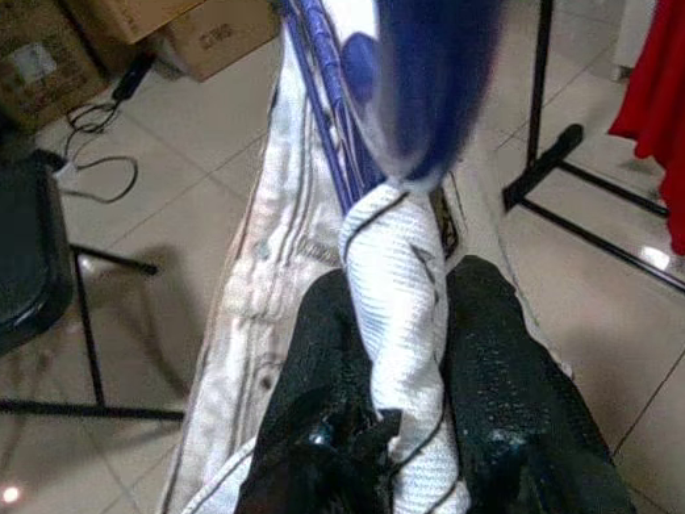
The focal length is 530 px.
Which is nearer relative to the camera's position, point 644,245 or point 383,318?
point 383,318

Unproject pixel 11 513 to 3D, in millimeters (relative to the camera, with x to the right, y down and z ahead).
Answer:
(-585, 454, 973)

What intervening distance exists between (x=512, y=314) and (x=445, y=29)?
0.045m

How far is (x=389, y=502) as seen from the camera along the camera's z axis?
0.061 metres

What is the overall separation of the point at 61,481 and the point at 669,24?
4.118 ft

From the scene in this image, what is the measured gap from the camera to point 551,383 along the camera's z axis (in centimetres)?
6.1

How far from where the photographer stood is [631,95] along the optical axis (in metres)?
0.860

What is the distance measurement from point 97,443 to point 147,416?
154 mm

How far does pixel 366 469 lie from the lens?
0.193 ft

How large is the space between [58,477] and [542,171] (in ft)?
3.715

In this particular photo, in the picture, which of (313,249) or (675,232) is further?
(675,232)

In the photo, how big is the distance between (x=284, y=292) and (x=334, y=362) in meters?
0.067

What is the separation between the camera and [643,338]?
886 mm

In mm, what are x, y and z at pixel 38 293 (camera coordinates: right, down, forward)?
(-417, 50, 749)

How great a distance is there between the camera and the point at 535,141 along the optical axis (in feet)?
3.311

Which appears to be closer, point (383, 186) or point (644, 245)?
point (383, 186)

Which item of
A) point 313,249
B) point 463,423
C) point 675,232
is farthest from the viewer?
point 675,232

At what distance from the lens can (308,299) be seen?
0.092m

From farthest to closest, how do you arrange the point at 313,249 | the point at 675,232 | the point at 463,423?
the point at 675,232 > the point at 313,249 > the point at 463,423

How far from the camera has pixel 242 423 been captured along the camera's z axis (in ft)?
0.385

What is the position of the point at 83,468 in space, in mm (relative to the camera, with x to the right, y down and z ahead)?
(-468, 383, 985)

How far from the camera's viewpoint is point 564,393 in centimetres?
6.0
